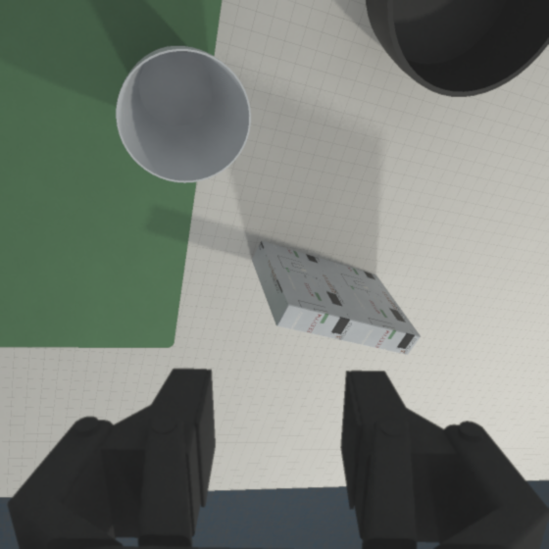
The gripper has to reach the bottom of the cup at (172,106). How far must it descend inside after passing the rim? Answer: about 89 mm
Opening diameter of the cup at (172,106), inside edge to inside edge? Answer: about 94 mm
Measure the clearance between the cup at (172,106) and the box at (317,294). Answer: about 133 mm
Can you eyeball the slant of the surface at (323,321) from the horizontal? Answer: about 0°
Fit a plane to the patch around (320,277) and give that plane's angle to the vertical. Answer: about 0°
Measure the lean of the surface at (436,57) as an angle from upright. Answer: about 89°
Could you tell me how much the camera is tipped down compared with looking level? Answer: about 54°
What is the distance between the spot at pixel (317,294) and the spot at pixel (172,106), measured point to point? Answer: about 220 mm
